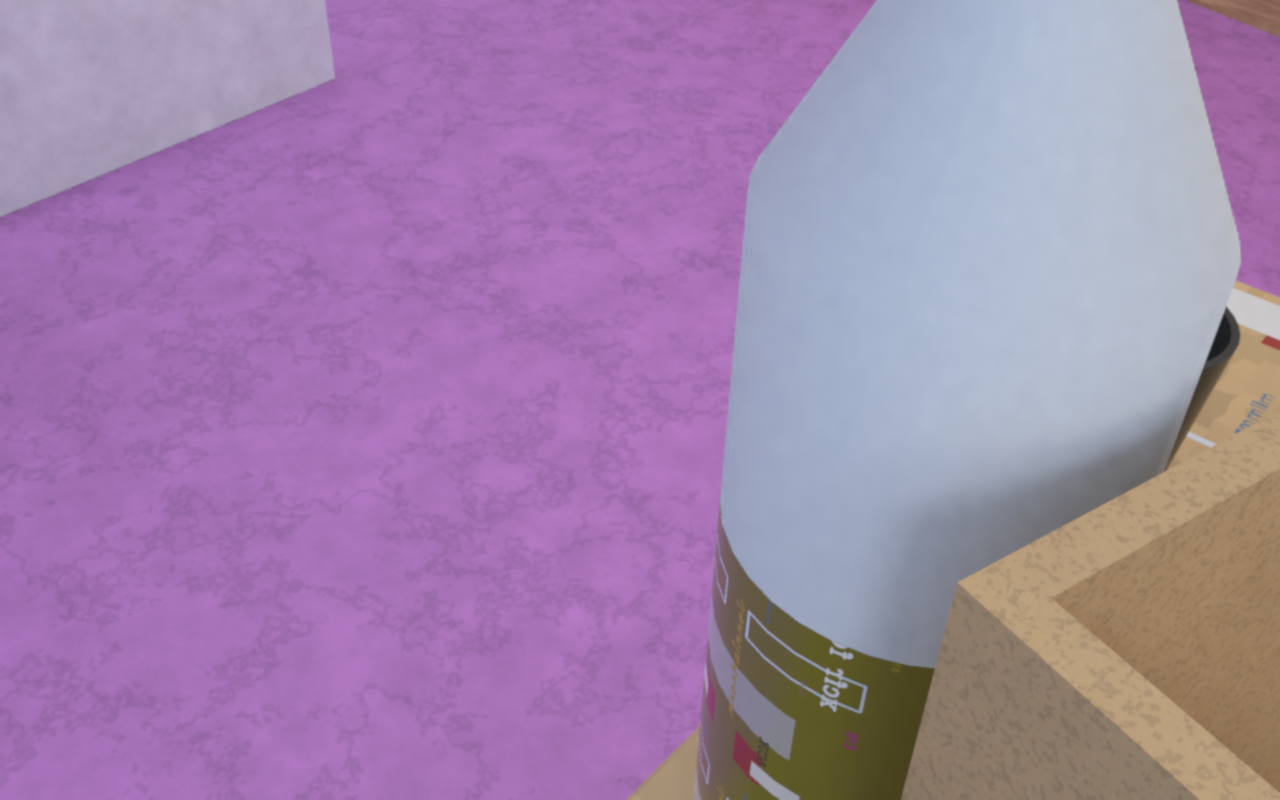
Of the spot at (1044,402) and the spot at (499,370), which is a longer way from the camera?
the spot at (499,370)

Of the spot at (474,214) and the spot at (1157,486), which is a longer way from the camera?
the spot at (474,214)

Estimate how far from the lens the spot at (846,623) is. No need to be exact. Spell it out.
twenty-six centimetres

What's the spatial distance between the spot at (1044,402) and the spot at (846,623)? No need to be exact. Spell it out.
seven centimetres

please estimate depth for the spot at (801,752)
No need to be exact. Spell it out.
twenty-nine centimetres

